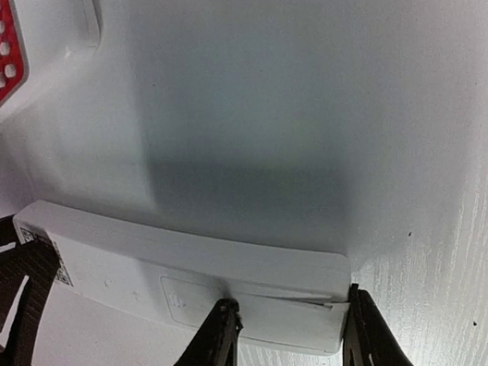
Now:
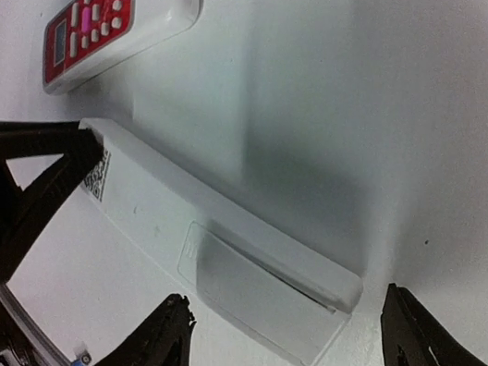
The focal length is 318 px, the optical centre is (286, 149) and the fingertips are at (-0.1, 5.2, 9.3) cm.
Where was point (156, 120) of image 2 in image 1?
[89, 182]
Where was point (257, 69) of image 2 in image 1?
[188, 92]
